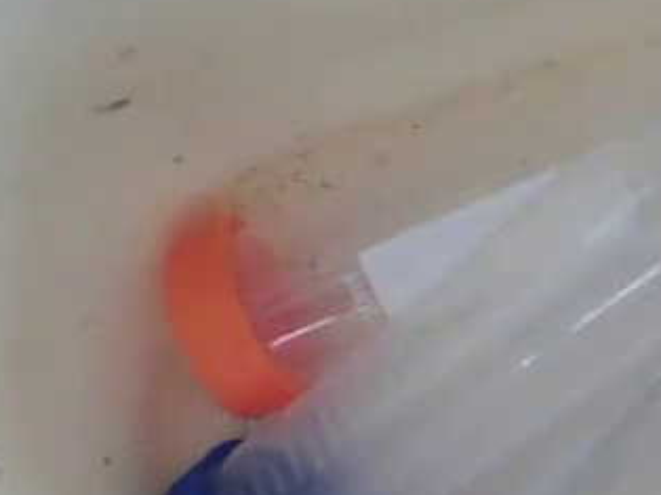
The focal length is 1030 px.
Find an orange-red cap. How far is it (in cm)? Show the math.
Location: (228, 357)
Edges: (186, 220), (262, 412)
Apparent size = √((262 - 186)² + (412 - 220)²) = 206 px
Actual size ≈ 3.5 cm
Distance = focal length × actual size / apparent size = 1030 × 3.5 / 206 = 17.5 cm
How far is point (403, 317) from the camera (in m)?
0.182
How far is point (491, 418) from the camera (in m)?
0.181
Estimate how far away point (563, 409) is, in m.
0.180
